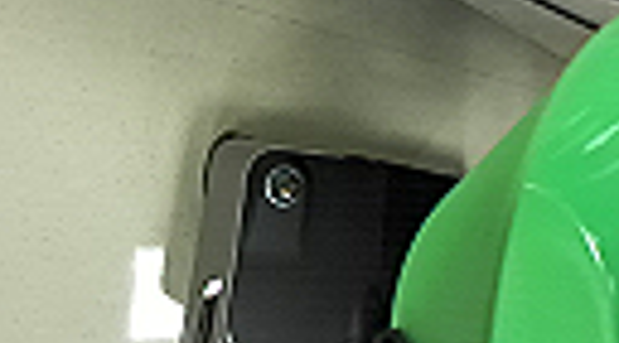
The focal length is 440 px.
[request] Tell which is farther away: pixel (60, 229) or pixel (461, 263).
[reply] pixel (60, 229)
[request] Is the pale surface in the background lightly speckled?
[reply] Yes
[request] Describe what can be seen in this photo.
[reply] A dark, boxy object with rounded corners and a small ringed circle near one corner sits against a pale, lightly speckled surface. A glossy, curved, bright green shape fills the right side and partly covers it. A bright white patch shows at the lower left.
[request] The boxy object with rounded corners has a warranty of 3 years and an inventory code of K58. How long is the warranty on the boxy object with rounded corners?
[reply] 3 years
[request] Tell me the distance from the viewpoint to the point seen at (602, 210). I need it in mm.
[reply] 200
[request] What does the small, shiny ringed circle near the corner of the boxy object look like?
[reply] A lens or a screw head
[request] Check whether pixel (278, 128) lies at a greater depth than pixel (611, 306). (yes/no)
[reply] Yes.
